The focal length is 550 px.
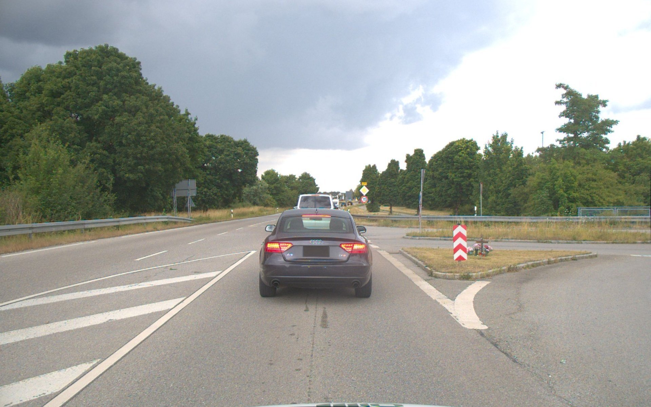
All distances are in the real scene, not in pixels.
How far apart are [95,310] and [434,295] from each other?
17.3 feet

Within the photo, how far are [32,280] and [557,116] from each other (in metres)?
40.3

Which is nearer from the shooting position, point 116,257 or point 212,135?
point 116,257

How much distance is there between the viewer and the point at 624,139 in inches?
2401

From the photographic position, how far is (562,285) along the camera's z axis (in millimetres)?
10403

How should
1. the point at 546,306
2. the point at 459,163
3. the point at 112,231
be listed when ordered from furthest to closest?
the point at 459,163, the point at 112,231, the point at 546,306

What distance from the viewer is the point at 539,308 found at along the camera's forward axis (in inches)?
321

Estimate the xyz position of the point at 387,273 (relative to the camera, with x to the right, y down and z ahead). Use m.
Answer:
(1.25, 1.52, 11.99)

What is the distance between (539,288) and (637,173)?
57.8 metres

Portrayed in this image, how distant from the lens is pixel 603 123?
132ft

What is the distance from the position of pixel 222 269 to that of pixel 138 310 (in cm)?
493

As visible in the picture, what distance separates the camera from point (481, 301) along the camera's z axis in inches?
340

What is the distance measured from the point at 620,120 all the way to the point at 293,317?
4109 cm

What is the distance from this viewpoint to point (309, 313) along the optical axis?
761 centimetres

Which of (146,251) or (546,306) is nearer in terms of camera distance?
(546,306)

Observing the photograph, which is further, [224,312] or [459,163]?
[459,163]

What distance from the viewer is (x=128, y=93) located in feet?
127

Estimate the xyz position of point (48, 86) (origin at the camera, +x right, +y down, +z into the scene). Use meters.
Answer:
(-19.49, -7.50, 37.85)

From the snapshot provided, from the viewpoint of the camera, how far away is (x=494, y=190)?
54.5m

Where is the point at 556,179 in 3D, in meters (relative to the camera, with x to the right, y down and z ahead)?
(15.18, -1.35, 36.90)

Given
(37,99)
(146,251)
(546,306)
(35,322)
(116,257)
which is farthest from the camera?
(37,99)

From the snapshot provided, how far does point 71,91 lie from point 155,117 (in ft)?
22.5

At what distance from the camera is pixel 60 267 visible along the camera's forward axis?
12675 mm
